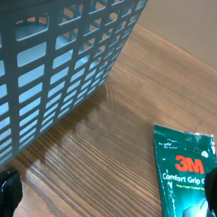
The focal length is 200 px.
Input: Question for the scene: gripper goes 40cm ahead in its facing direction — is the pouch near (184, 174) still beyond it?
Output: No.
